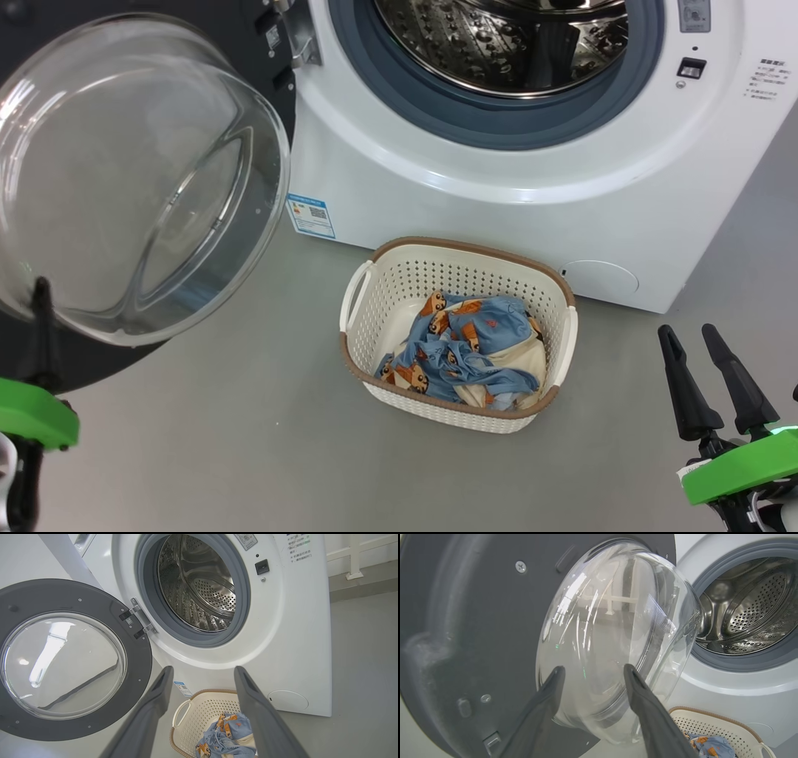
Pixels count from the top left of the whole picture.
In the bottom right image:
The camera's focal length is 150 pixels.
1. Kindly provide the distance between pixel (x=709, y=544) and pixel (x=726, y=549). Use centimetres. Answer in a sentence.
Measured in 3D, the distance from pixel (x=709, y=544) to pixel (x=726, y=549) is 3.2 cm.
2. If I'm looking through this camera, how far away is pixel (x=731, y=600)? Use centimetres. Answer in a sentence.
Looking through the camera, pixel (x=731, y=600) is about 53.2 cm away.
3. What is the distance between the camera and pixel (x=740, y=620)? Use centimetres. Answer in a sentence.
The camera depth at pixel (x=740, y=620) is 55.3 cm.
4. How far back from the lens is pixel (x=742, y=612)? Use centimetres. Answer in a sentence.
Judging by eye, pixel (x=742, y=612) is 53.7 cm from the camera.
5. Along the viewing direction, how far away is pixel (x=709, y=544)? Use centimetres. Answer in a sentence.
The estimated depth of pixel (x=709, y=544) from the camera is 28.3 cm.
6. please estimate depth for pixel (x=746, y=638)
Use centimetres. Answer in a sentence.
The camera's distance to pixel (x=746, y=638) comes out to 56.7 cm.
